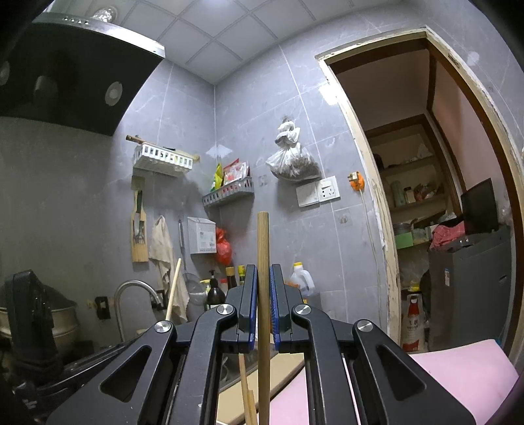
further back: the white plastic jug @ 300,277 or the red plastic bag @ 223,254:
the red plastic bag
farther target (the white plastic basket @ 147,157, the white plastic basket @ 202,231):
the white plastic basket @ 202,231
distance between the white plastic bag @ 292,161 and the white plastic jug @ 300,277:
42.4 centimeters
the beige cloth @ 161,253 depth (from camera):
69.6 centimeters
